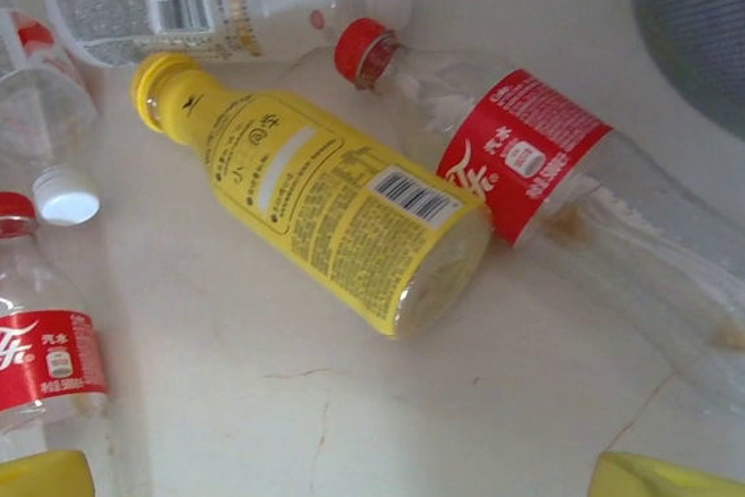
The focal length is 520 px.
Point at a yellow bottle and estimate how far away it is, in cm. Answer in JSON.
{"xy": [317, 194], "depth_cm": 20.5}
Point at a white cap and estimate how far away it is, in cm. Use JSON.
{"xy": [67, 195], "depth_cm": 27.8}
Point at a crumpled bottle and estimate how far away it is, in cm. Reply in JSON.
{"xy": [7, 69], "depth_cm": 28.1}
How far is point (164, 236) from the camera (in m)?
0.30
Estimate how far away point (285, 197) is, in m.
0.21
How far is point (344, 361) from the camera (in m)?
0.26
